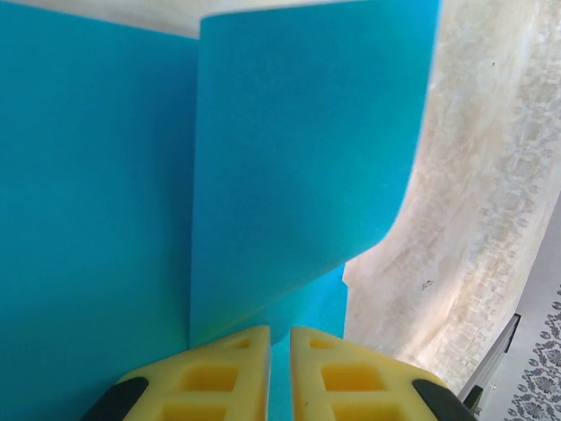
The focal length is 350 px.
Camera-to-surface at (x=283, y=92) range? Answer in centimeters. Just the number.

7.2

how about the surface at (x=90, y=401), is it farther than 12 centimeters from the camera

no

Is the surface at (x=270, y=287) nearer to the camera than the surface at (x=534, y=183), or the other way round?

surface at (x=270, y=287)

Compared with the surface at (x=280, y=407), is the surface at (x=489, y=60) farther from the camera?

yes

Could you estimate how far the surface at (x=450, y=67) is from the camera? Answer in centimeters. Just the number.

12.3

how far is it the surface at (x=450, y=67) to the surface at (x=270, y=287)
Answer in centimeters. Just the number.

9.9

